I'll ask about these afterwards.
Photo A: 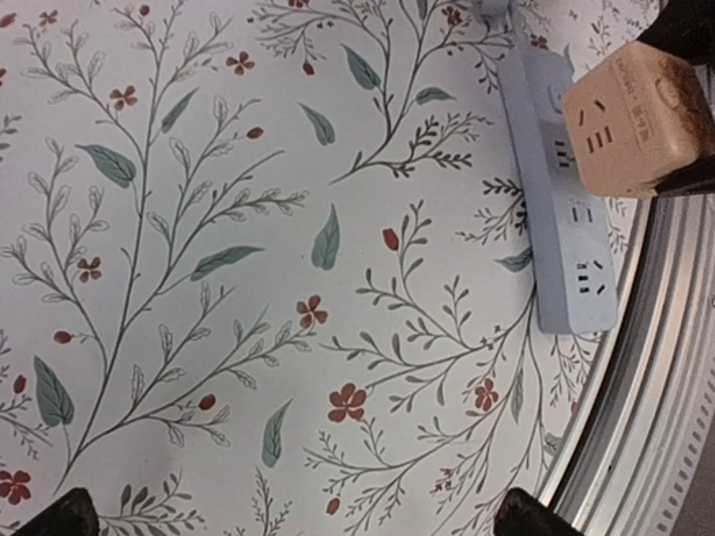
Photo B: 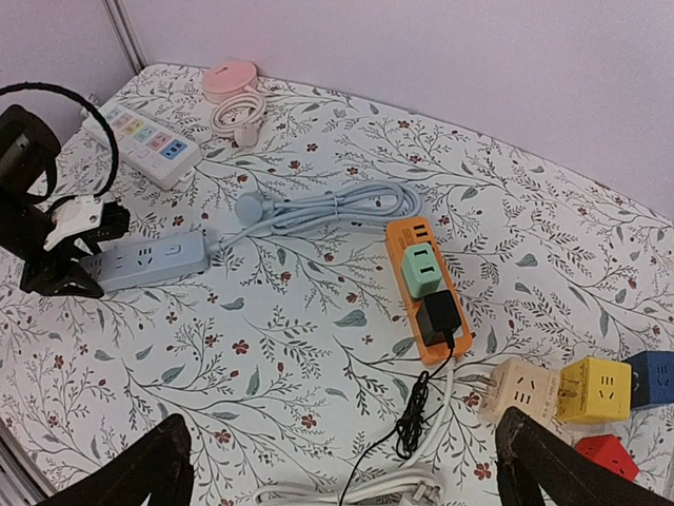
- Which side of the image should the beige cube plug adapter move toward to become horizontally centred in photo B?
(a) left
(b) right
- (a)
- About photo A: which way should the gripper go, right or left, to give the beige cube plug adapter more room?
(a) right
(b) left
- (b)
